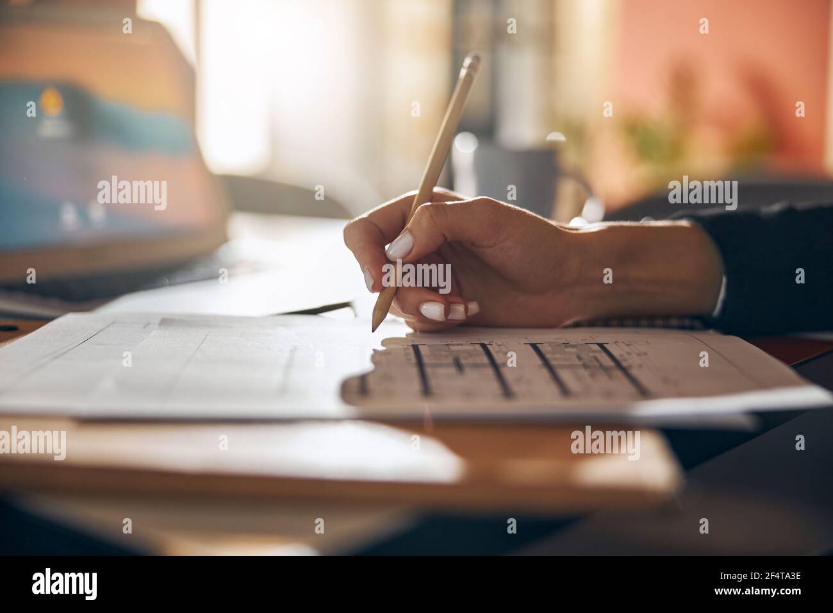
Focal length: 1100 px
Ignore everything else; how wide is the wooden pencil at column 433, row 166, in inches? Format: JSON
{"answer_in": 0.3}
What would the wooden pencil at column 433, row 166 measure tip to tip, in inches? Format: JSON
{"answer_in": 6.1}
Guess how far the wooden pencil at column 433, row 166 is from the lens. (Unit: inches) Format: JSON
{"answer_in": 22.7}
